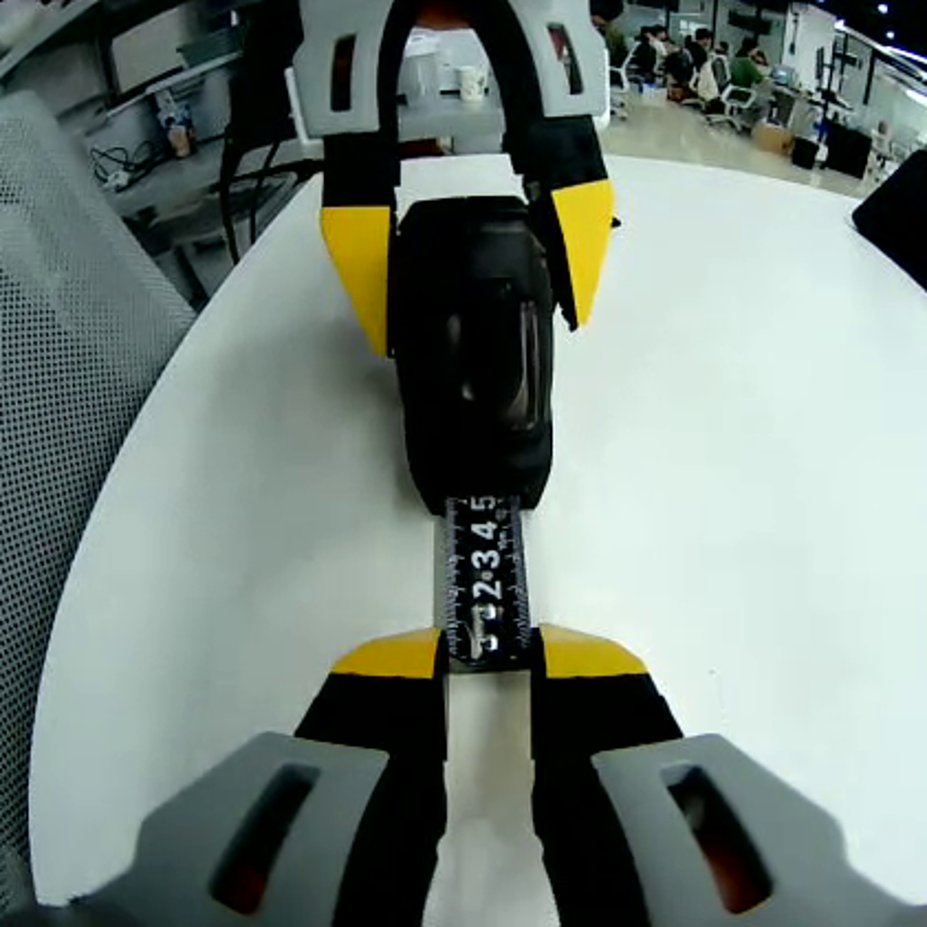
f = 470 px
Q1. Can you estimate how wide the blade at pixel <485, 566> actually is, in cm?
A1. Approx. 2.2cm.

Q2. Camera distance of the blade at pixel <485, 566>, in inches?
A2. Approx. 5.1in.

